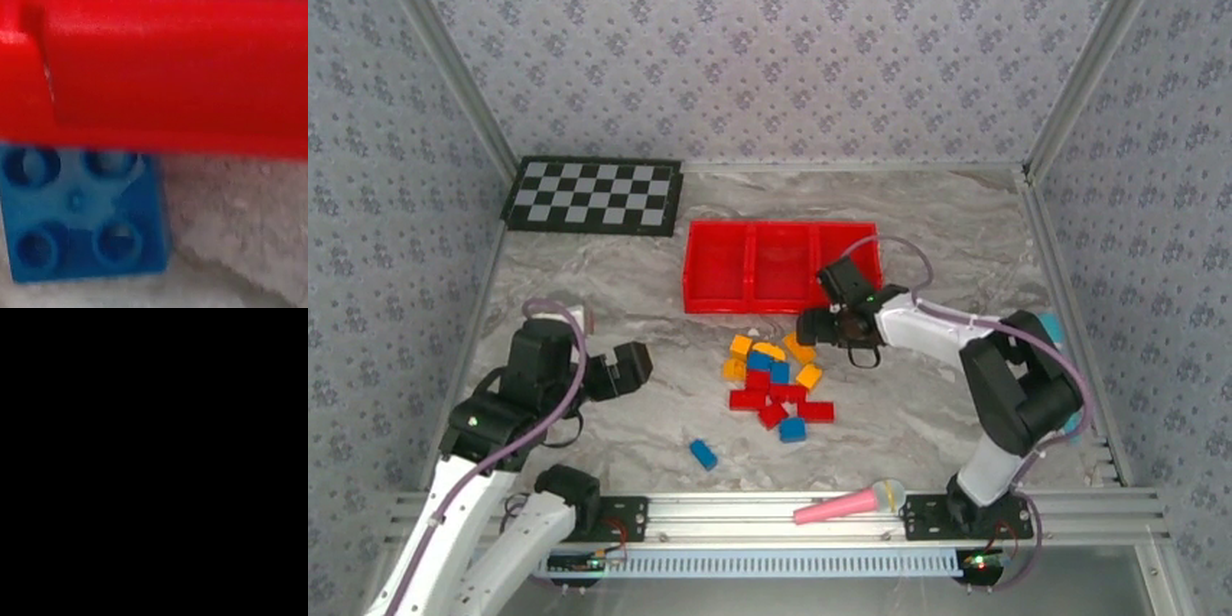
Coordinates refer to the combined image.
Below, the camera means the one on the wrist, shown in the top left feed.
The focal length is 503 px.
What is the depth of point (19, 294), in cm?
12.2
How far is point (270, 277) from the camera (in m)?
0.110
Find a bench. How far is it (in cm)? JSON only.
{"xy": [254, 253], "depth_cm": 11.0}
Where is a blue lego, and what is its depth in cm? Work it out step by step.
Position in the image: (81, 215)
Endpoints: (3, 214), (160, 201)
Size in pixels = √((160 − 3)² + (214 − 201)²) = 158 px
True size ≈ 3.2 cm
Depth = focal length × true size ÷ size in pixels = 503 × 3.2 ÷ 158 = 10.2 cm
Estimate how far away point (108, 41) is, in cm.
6.6
